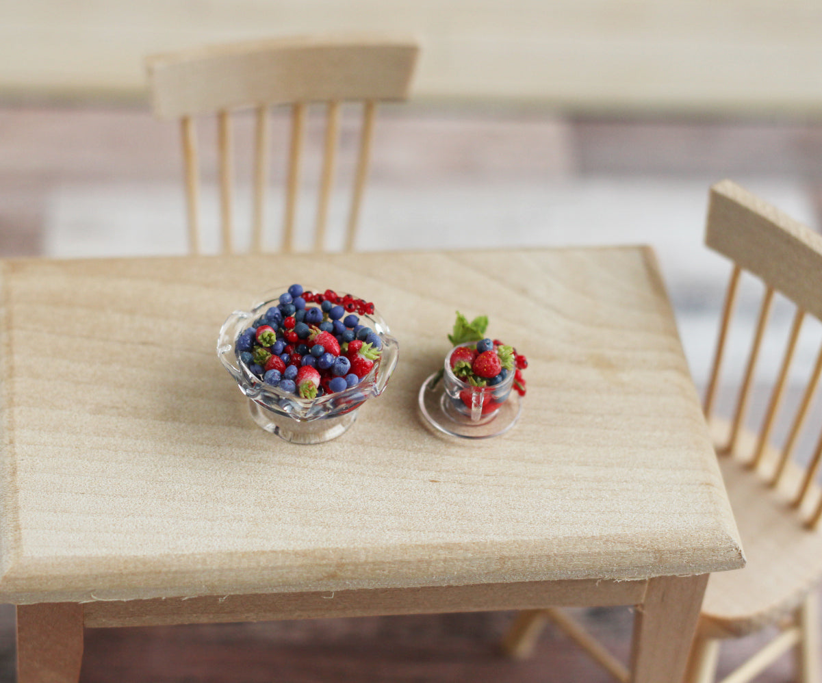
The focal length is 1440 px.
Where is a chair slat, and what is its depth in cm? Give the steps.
Position in the image: (751, 369)
Edge pixels: (731, 451), (770, 287)
Size in pixels = √((770 − 731)² + (451 − 287)²) = 169 px
Actual size ≈ 2.9 cm
Depth = focal length × actual size ÷ size in pixels = 1440 × 2.9 ÷ 169 = 24.7 cm
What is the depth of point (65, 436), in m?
0.208
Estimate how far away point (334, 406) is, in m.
0.204
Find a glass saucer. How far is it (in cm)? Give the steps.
Position in the image: (459, 421)
Edge pixels: (419, 405), (515, 423)
Size in pixels = √((515 − 419)² + (423 − 405)²) = 98 px
Actual size ≈ 1.5 cm
Depth = focal length × actual size ÷ size in pixels = 1440 × 1.5 ÷ 98 = 22.0 cm
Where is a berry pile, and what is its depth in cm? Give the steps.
Position in the image: (311, 343)
Edge pixels: (237, 350), (380, 339)
Size in pixels = √((380 − 237)² + (350 − 339)²) = 143 px
Actual size ≈ 2.0 cm
Depth = focal length × actual size ÷ size in pixels = 1440 × 2.0 ÷ 143 = 20.1 cm
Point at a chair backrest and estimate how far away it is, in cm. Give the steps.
Position in the image: (267, 90)
Edge pixels: (183, 144), (413, 70)
Size in pixels = √((413 − 183)² + (144 − 70)²) = 242 px
Actual size ≈ 4.3 cm
Depth = focal length × actual size ÷ size in pixels = 1440 × 4.3 ÷ 242 = 25.6 cm
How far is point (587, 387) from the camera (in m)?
0.222
